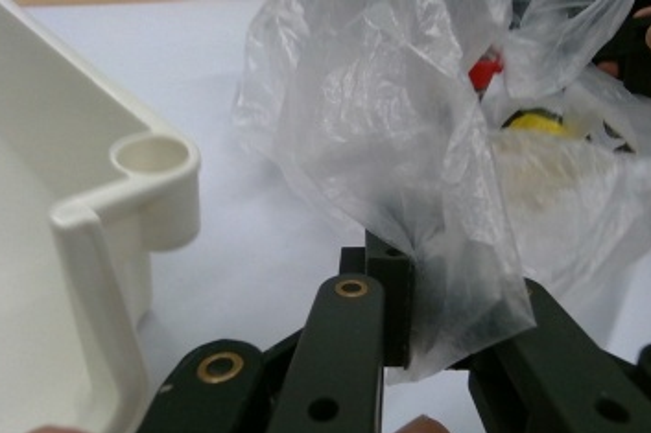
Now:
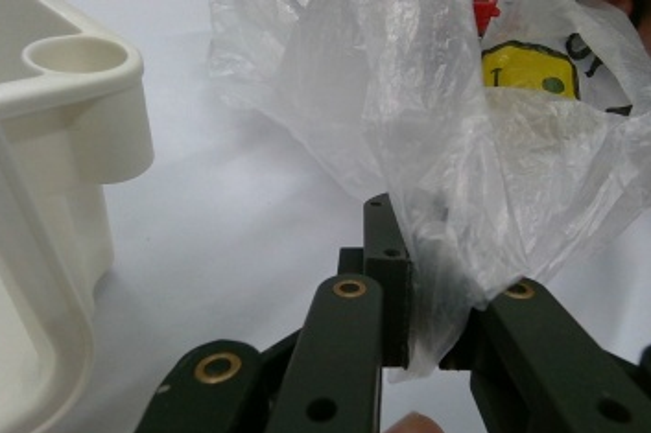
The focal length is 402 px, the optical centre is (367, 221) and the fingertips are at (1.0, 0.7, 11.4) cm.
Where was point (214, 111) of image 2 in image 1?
[236, 153]
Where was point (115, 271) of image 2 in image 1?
[153, 311]
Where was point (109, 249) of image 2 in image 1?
[150, 293]
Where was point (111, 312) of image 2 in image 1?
[149, 348]
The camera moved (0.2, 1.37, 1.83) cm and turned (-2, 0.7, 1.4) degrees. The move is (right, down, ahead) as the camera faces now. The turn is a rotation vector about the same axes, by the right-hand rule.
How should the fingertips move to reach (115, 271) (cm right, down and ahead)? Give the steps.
In image 1: (153, 311)
Lens distortion: small
Corrected for the turn = (153, 311) rotated by (2, -0.7, -1.4) degrees = (150, 302)
Disparity in x = 150 − 115 = 35 px
Pixels from centre = 150 − 367 = -217 px
Depth = (focal length × move right − pixels from centre × move ahead) ÷ disparity = (402 × 0.2 − (-217) × 1.83) ÷ 35 = (80.4 − (-397.11)) ÷ 35 = 477.51 ÷ 35 = 13.6 cm
Right of the camera = (x − centre x) × depth ÷ focal length = (115 − 367) × 13.6 ÷ 402 = -8.5 cm
Down from the camera = (y − centre y) × depth ÷ focal length = (271 − 221) × 13.6 ÷ 402 = 1.7 cm
From the fingertips = (right, down, depth) − fingertips = (-8.5, 1.7, 13.6) − (1.0, 0.7, 11.4) = (-9.5, 1.0, 2.2) cm
Between the fingers? no
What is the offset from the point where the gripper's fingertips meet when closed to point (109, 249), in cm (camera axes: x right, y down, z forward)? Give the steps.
In image 1: (150, 293)
Lens distortion: small
Corrected for the turn = (150, 293) rotated by (2, -0.7, -1.4) degrees = (147, 284)
Disparity in x = 147 − 109 = 38 px
Pixels from centre = 147 − 367 = -220 px
Depth = (focal length × move right − pixels from centre × move ahead) ÷ disparity = (402 × 0.2 − (-220) × 1.83) ÷ 38 = (80.4 − (-402.6)) ÷ 38 = 483 ÷ 38 = 12.7 cm
Right of the camera = (x − centre x) × depth ÷ focal length = (109 − 367) × 12.7 ÷ 402 = -8.2 cm
Down from the camera = (y − centre y) × depth ÷ focal length = (249 − 221) × 12.7 ÷ 402 = 0.9 cm
From the fingertips = (right, down, depth) − fingertips = (-8.2, 0.9, 12.7) − (1.0, 0.7, 11.4) = (-9.2, 0.2, 1.3) cm
Between the fingers? no
